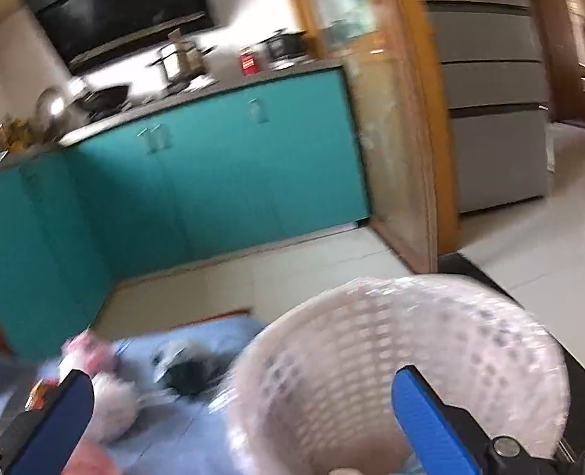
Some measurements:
I'd like the distance from the camera to the spot at pixel (x=29, y=153). (Unit: cm) 109.1 cm
Which is closer: the spot at pixel (x=306, y=421), the spot at pixel (x=120, y=1)? the spot at pixel (x=306, y=421)
What depth would a depth sensor at the camera report for the spot at pixel (x=499, y=244), in cm? 134.2 cm
